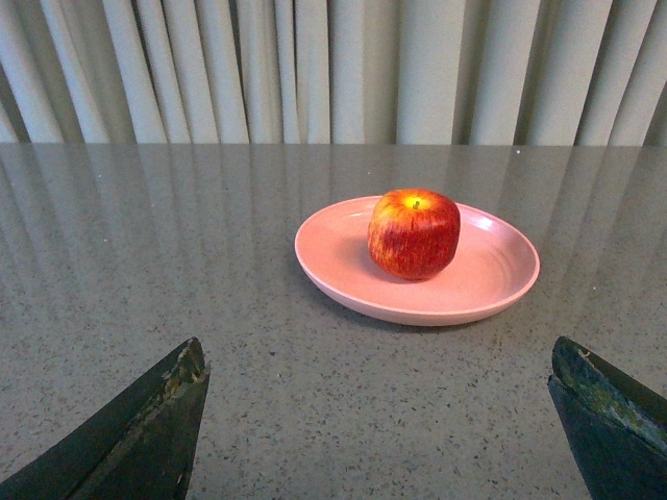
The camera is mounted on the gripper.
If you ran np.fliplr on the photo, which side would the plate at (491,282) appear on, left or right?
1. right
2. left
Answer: 2
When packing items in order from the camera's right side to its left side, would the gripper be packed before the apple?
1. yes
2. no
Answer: 2
